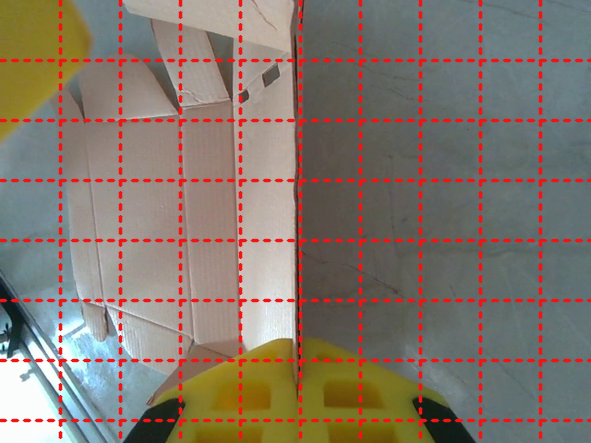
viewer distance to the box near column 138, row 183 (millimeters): 240
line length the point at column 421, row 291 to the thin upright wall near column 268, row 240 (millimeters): 75
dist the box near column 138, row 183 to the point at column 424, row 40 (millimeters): 189
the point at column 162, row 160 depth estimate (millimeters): 224
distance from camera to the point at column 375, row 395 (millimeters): 68
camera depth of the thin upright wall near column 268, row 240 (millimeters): 182
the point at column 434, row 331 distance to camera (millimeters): 152
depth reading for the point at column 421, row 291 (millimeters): 152
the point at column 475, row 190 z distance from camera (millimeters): 135
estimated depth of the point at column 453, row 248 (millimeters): 142
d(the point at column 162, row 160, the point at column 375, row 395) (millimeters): 197
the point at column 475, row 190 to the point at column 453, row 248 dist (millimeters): 24
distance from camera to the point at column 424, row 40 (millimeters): 136
